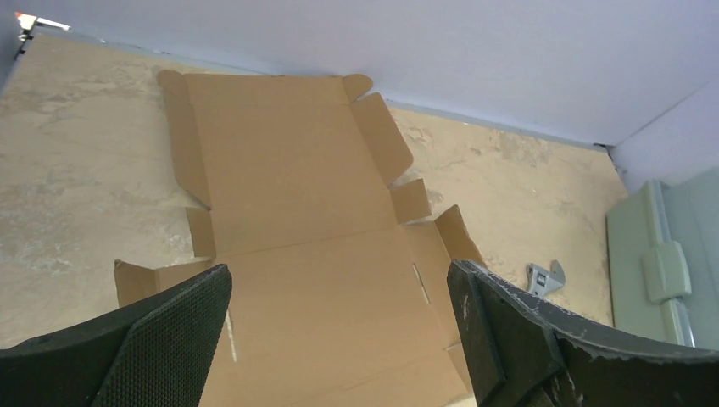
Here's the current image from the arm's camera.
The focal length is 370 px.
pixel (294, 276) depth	451 mm
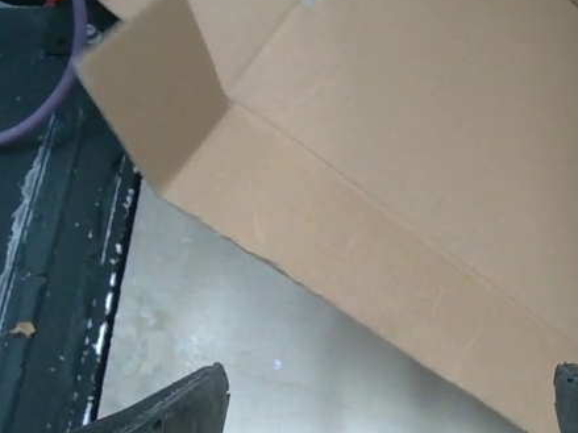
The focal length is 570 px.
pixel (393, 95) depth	287 mm
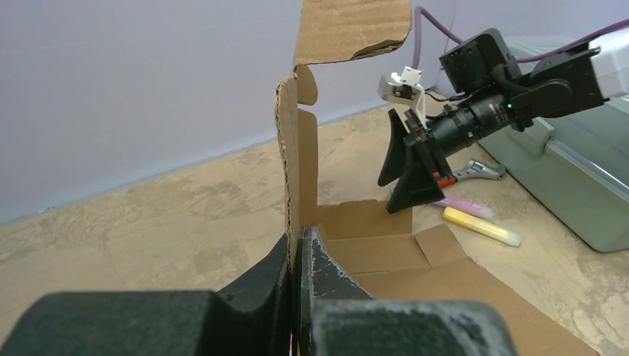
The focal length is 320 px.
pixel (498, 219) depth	538 mm
